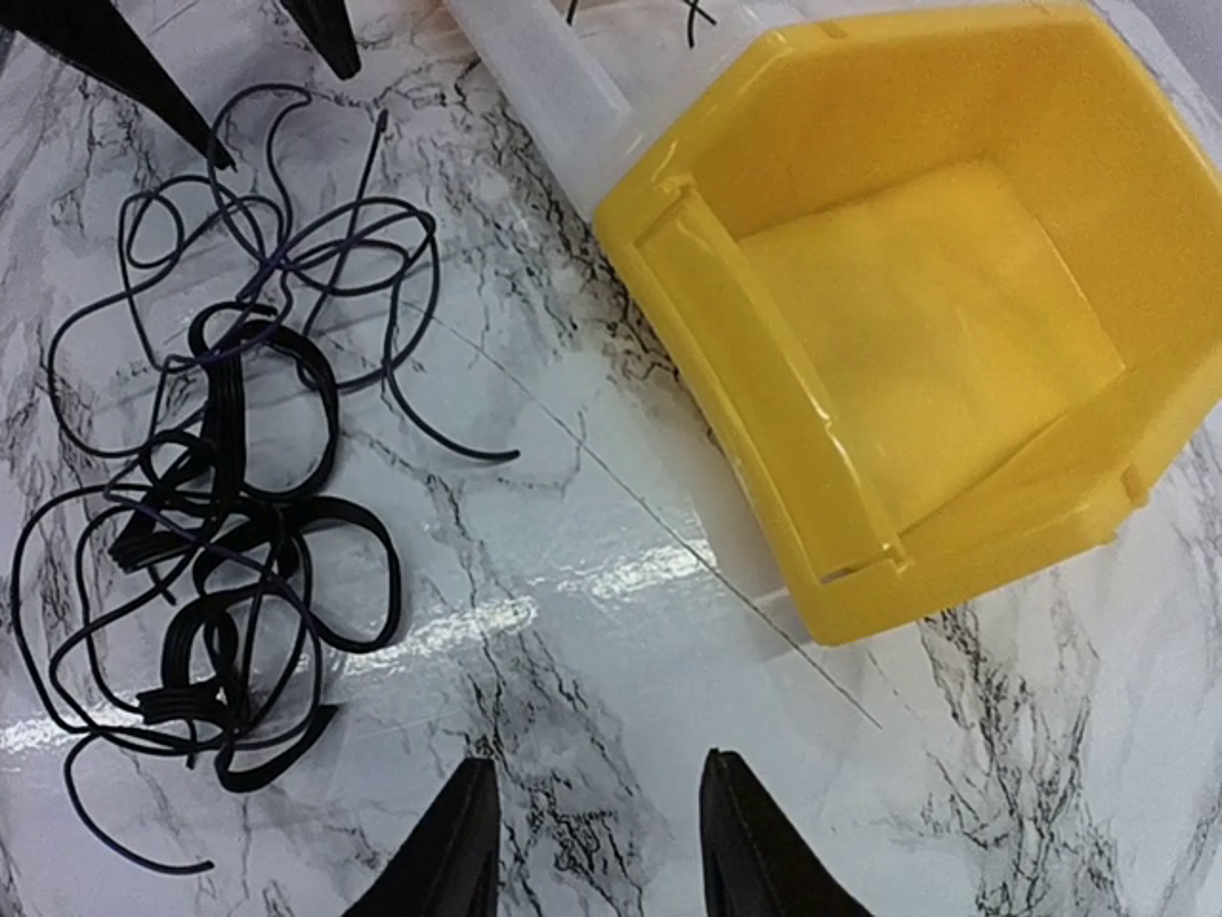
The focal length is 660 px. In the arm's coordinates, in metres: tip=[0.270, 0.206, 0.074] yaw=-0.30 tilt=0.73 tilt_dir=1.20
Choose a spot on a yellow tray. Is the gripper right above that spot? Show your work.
Yellow tray: pixel (919, 253)
Going straight down, the gripper lands at: (583, 729)
Gap right in the picture ≈ 0.111 m
Gap up in the picture ≈ 0.138 m
Picture right, in the arm's axes = (cos(yaw), sin(yaw)) = (cos(-0.30), sin(-0.30)) = (0.955, -0.296)
Picture up, in the arm's axes = (-sin(yaw), cos(yaw)) = (0.296, 0.955)
Move = gap right × picture right + gap up × picture up = 0.111 × (0.955, -0.296) + 0.138 × (0.296, 0.955) = (0.147, 0.099) m
New position = tip + move = (0.270, 0.206) + (0.147, 0.099) = (0.417, 0.305) m
Length of the move = √(0.147² + 0.099²) = 0.177 m
Lined up (within 0.02 m)? 0.177 ≥ 0.02, so no
